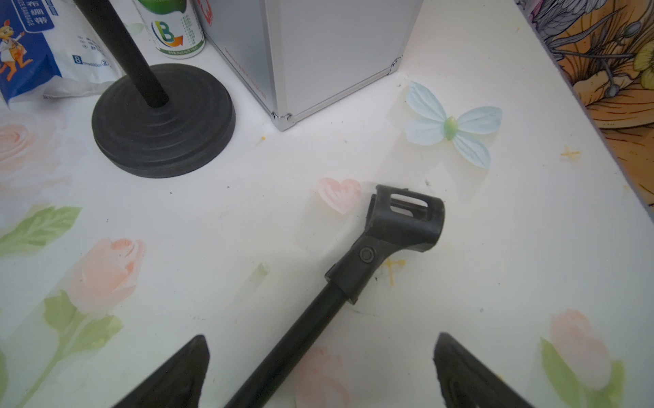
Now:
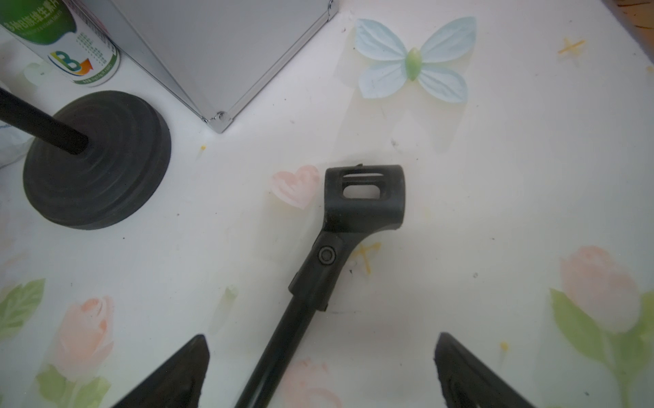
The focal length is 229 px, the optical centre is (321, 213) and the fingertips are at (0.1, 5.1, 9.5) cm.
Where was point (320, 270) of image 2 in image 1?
[359, 265]
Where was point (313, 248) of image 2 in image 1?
[354, 246]
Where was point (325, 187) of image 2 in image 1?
[375, 198]
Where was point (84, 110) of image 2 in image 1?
[170, 74]
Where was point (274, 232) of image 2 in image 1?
[313, 227]
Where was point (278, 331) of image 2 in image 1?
[309, 311]
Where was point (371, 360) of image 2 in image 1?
[383, 363]
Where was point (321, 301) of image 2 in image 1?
[353, 293]
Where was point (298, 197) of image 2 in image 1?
[340, 203]
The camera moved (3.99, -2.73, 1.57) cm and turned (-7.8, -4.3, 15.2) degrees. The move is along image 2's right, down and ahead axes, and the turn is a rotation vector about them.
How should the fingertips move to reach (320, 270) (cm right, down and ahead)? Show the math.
Match in image 1: (359, 265)
Lens distortion: small
Without the rotation = (359, 265) rotated by (7.8, 4.3, -15.2) degrees = (384, 220)
Disparity in x = 384 - 320 = 64 px
Pixels from centre = 384 - 321 = 63 px
Depth = (focal length * move right - pixels from centre * move ahead) / disparity = (229 * 3.99 - 63 * 1.57) / 64 = (913.71 - 98.91) / 64 = 814.8 / 64 = 12.7 cm
Right of the camera ~ 0.0 cm
Down from the camera ~ 2.9 cm
Offset = (right, down, depth) - fingertips = (0.0, 2.9, 12.7) - (0.1, 5.1, 9.5) = (-0.1, -2.2, 3.2) cm
Is that point where the fingertips would close? no
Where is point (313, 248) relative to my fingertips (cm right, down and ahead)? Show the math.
Match in image 1: (354, 246)
Lens distortion: small
Without the rotation = (354, 246) rotated by (7.8, 4.3, -15.2) degrees = (375, 203)
Disparity in x = 375 - 313 = 62 px
Pixels from centre = 375 - 321 = 54 px
Depth = (focal length * move right - pixels from centre * move ahead) / disparity = (229 * 3.99 - 54 * 1.57) / 62 = (913.71 - 84.78) / 62 = 828.93 / 62 = 13.4 cm
Right of the camera ~ -0.4 cm
Down from the camera ~ 1.9 cm
Offset = (right, down, depth) - fingertips = (-0.4, 1.9, 13.4) - (0.1, 5.1, 9.5) = (-0.5, -3.2, 3.9) cm
Is that point where the fingertips would close? no
